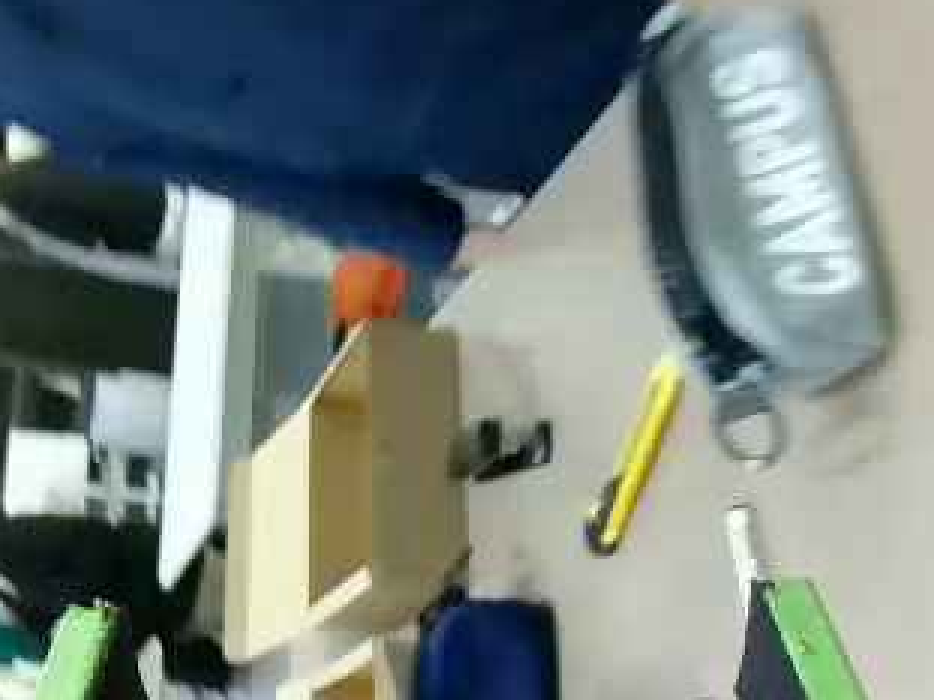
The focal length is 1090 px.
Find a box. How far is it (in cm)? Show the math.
Pixel: (334, 506)
Edges: (346, 346), (346, 632)
Size in pixels = 632 - 346 = 286 px
Physical size ~ 26.7 cm
Distance from the camera = focal length * physical size / size in pixels = 1090 * 26.7 / 286 = 101.8 cm
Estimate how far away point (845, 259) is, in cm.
49.8
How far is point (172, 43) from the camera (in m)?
0.76
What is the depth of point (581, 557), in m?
0.72
